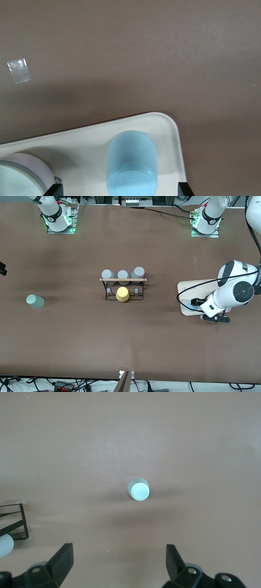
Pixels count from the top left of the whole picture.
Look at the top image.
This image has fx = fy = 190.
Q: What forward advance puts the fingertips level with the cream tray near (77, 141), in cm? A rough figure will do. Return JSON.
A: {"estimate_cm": 12}
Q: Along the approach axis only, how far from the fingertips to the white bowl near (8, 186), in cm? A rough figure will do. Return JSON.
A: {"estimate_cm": 11}
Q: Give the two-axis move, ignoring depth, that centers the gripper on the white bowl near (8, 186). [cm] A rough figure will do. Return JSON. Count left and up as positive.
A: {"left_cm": 17, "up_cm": -5}
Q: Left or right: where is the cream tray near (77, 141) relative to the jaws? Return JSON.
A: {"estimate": "left"}
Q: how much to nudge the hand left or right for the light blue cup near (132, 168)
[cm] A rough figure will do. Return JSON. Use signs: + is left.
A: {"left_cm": -1}
